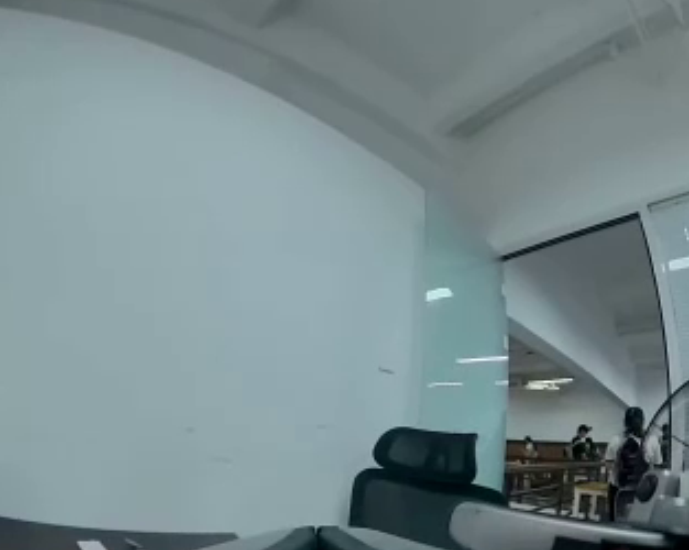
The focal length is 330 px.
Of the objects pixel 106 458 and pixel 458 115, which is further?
pixel 458 115

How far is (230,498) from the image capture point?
2.892 feet

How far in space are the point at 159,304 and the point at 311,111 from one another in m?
1.610

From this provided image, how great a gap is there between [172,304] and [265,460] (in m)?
0.626

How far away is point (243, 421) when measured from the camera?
1.012m

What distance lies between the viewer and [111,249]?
0.952 m

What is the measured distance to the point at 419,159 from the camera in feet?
8.815

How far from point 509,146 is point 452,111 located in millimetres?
558

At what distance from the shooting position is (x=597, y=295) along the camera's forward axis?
3.753m

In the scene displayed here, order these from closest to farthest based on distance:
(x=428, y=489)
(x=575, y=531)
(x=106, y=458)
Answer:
(x=575, y=531) → (x=106, y=458) → (x=428, y=489)

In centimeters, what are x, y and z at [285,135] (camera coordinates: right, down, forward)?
(-26.8, -66.7, 158.4)

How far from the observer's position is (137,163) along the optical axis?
1.104 metres

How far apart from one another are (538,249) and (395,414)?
1.679 meters

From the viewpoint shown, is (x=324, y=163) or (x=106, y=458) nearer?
(x=106, y=458)

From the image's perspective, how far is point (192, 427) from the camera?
90.6 cm

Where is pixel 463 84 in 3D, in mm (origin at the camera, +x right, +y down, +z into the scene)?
(974, -1606, 2699)

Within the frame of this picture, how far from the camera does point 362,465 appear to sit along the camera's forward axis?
1.233 metres

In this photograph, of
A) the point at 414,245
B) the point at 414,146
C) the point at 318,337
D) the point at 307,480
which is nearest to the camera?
the point at 307,480

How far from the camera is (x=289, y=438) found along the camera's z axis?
1.088 m

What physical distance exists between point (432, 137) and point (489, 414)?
2.210m

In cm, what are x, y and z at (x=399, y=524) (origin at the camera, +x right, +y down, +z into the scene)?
(20.3, 81.2, 89.6)

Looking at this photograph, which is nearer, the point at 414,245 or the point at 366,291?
the point at 366,291

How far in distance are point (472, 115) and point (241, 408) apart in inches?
116.28
